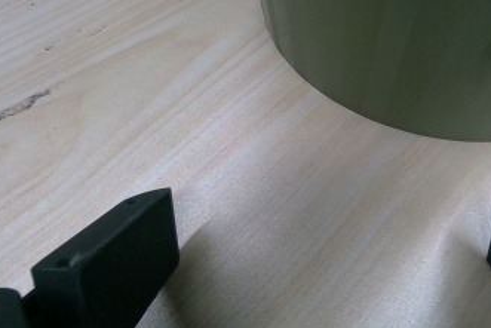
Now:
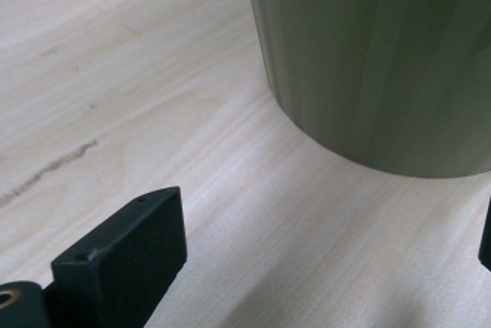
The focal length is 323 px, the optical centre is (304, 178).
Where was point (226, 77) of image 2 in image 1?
[213, 15]
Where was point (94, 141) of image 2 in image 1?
[46, 91]
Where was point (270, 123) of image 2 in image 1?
[266, 71]
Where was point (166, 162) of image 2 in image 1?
[134, 116]
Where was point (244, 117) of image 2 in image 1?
[233, 63]
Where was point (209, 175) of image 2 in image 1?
[186, 133]
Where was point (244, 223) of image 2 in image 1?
[227, 194]
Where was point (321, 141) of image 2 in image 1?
[328, 92]
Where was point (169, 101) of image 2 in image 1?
[142, 43]
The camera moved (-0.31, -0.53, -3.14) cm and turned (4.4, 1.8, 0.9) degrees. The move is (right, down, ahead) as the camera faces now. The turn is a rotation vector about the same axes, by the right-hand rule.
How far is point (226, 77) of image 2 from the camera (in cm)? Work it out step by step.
In image 1: (213, 15)
Lens distortion: small
With the camera's turn undone = (213, 15) rotated by (-4.4, -1.8, -0.9) degrees = (203, 45)
Disparity in y = 45 - 77 = -32 px
Pixels from centre = 45 - 178 = -133 px
Depth = (focal length · move down - pixels from centre · move ahead) / disparity = (323 · (-0.53) - (-133) · (-3.14)) / (-32) = (-171.19 - 417.62) / (-32) = -588.81 / (-32) = 18.4 cm
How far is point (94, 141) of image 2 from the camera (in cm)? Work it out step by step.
In image 1: (46, 91)
Lens distortion: small
With the camera's turn undone = (46, 91) rotated by (-4.4, -1.8, -0.9) degrees = (32, 119)
Disparity in x = 32 - 94 = -62 px
Pixels from centre = 32 - 304 = -272 px
Depth = (focal length · move right - pixels from centre · move ahead) / disparity = (323 · (-0.31) - (-272) · (-3.14)) / (-62) = (-100.13 - 854.08) / (-62) = -954.21 / (-62) = 15.4 cm
